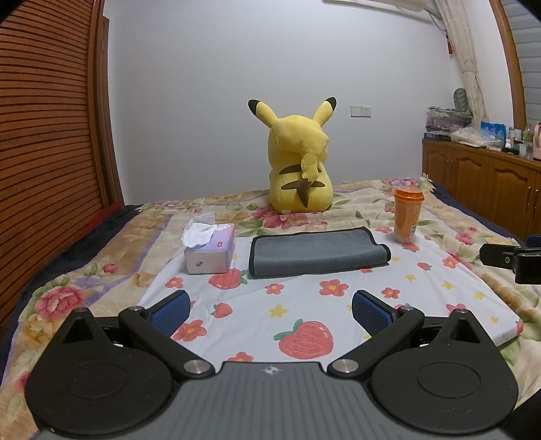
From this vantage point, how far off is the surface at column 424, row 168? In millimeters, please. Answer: 1842 mm.
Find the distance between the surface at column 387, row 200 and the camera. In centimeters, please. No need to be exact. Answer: 97 cm.
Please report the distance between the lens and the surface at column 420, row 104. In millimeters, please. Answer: 1654 mm.
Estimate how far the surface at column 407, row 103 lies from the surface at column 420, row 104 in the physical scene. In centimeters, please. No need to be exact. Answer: 14 cm.
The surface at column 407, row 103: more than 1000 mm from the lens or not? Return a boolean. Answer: True
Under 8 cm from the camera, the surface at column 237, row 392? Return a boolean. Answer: True
